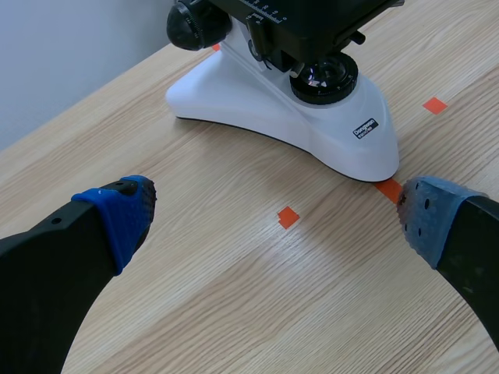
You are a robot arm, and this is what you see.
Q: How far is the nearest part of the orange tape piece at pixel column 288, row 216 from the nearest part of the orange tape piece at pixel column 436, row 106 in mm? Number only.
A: 194
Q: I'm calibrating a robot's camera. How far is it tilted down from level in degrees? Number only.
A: 57
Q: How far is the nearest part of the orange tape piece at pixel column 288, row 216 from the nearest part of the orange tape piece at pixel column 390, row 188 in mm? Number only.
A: 85
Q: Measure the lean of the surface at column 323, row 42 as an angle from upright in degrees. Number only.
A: 2
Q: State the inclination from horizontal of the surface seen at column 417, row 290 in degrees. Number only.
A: 0
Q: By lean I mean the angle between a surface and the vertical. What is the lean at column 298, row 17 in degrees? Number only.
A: 84
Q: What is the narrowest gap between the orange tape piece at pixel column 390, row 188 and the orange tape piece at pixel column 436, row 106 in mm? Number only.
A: 100
